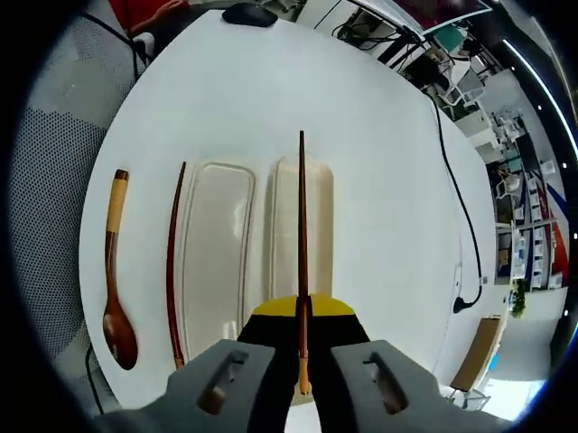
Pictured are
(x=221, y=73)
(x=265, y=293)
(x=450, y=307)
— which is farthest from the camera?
(x=450, y=307)

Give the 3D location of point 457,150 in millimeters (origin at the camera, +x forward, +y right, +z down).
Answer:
(394, 461, -178)

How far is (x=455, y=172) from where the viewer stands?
1.143ft

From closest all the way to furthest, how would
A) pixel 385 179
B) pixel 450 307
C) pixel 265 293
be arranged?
pixel 265 293 < pixel 385 179 < pixel 450 307

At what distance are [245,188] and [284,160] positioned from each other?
47mm

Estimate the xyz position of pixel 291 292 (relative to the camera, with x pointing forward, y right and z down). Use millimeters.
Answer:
(154, -7, 70)

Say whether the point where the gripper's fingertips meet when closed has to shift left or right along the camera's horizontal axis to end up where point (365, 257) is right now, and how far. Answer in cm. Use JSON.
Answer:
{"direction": "right", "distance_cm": 6.0}

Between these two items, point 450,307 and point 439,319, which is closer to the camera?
point 439,319

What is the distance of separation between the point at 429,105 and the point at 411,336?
1.773 ft

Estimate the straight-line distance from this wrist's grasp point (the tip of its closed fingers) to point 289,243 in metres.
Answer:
0.048

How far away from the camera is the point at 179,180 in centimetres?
13.9

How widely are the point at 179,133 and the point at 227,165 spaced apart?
6.1cm

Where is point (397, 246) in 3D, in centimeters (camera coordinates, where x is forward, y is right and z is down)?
(21.7, 12.5, 4.5)

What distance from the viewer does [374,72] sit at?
11.37 inches

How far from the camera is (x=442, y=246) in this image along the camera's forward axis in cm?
26.7

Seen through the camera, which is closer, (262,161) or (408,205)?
(262,161)

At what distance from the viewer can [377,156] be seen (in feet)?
0.757

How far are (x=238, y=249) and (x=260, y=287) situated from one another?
3.7cm

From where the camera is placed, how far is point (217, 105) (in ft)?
0.534

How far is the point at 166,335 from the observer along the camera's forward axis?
10.8 cm

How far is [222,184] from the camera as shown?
6.03 inches

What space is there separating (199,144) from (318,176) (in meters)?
0.116

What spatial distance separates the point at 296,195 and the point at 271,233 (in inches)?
1.61

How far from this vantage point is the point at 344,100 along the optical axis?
23.0 centimetres

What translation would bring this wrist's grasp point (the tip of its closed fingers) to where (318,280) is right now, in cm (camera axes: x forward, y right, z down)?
(3.3, 0.5, 0.7)

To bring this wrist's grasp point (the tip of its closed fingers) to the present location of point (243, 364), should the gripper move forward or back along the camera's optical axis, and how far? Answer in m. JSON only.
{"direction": "back", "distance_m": 0.079}

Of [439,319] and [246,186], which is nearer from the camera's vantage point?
[246,186]
